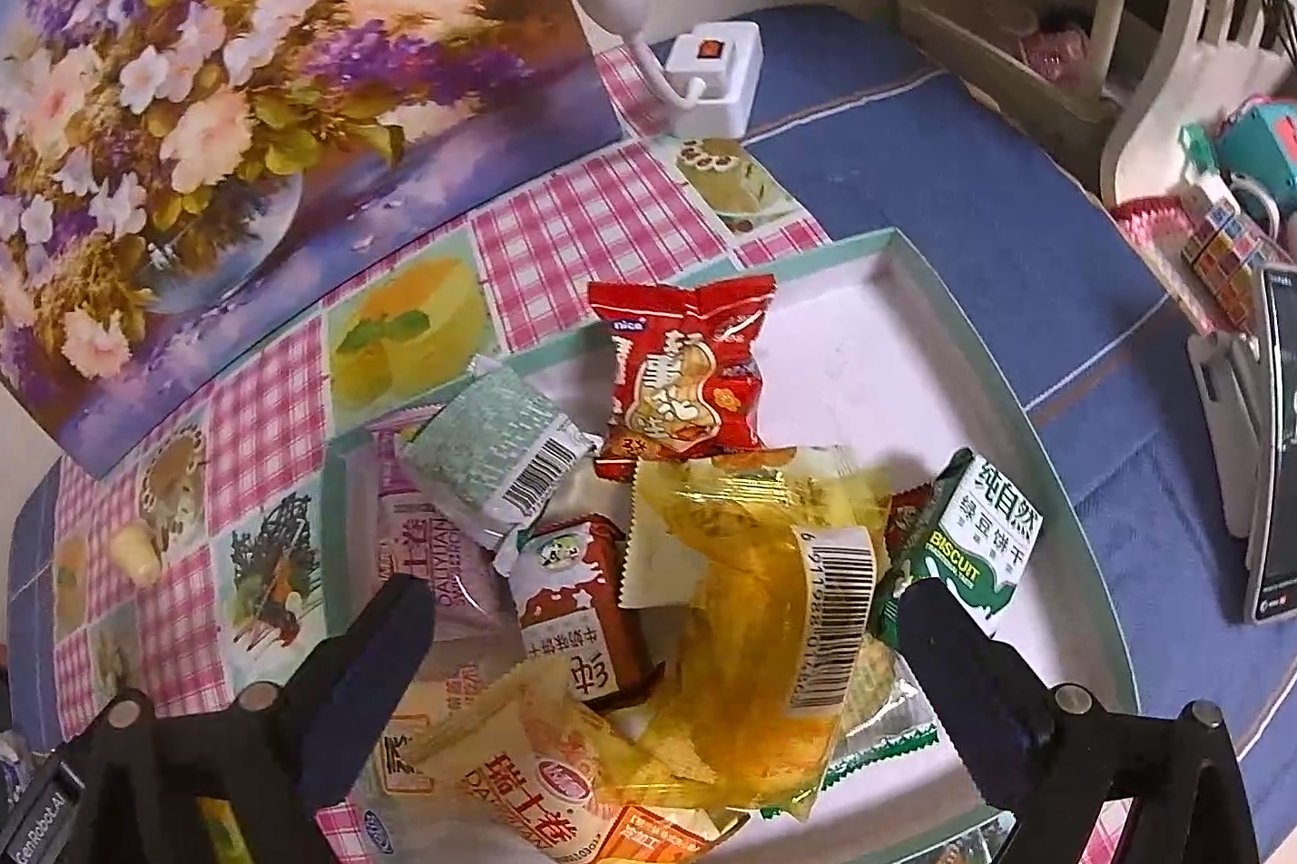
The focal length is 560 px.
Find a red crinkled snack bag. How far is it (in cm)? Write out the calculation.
Pixel: (688, 383)
Opposite edges: (681, 288), (688, 458)
Apparent span = sqrt((688 - 681)^2 + (458 - 288)^2) = 170 px
Real span ≈ 6.2 cm
Distance = focal length * real span / apparent span = 560 * 6.2 / 170 = 20.4 cm
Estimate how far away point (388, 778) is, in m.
0.147
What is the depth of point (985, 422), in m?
0.200
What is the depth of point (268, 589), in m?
0.243
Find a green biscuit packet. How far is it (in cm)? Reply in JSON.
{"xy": [976, 530], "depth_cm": 15.6}
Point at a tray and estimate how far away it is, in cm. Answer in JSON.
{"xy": [869, 358], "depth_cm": 22.9}
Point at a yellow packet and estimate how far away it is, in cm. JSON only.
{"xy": [526, 748], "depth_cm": 13.5}
